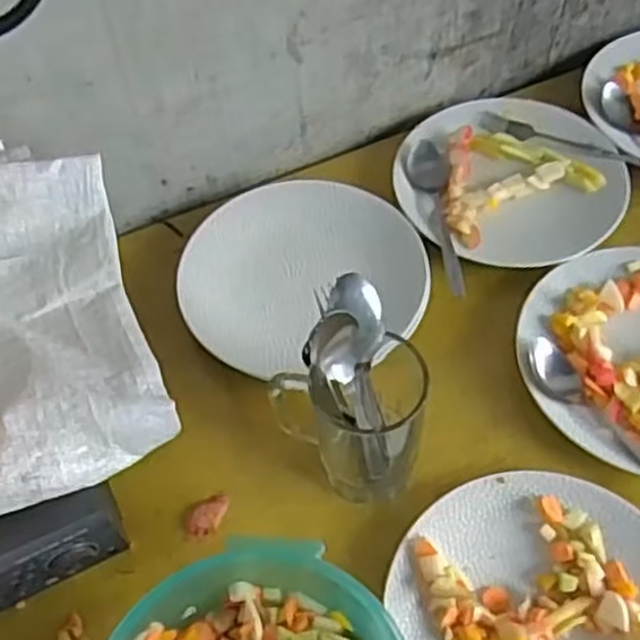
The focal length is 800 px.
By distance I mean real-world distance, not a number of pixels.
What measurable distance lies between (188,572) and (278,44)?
0.42 metres

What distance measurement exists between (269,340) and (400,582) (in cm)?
21.7

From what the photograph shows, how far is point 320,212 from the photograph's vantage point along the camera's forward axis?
27.70 inches

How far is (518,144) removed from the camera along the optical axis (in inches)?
29.67

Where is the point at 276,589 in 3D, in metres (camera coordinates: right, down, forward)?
(-0.029, 0.178, 0.526)

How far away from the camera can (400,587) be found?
20.88 inches

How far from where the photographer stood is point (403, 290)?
657mm

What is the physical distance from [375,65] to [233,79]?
5.54 inches

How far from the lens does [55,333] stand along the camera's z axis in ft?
1.80

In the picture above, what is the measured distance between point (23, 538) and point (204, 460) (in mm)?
152

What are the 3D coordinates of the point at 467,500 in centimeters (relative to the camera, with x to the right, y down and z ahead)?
(10.3, 12.6, 55.8)

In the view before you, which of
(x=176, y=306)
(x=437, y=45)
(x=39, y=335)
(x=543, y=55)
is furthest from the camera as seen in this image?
(x=543, y=55)

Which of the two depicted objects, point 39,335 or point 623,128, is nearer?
point 39,335

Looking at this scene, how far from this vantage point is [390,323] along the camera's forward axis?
644 mm

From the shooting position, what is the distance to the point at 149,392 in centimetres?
50.7

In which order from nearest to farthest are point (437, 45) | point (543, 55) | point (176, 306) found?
point (176, 306), point (437, 45), point (543, 55)

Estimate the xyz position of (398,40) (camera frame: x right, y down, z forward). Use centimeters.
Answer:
(6.9, -24.7, 71.5)

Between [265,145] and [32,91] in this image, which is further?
[265,145]

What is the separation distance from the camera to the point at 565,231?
0.69 m

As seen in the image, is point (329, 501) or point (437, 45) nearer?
point (329, 501)

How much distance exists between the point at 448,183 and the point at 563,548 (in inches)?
13.29

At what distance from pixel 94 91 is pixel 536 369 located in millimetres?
397

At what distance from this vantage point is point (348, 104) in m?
0.75
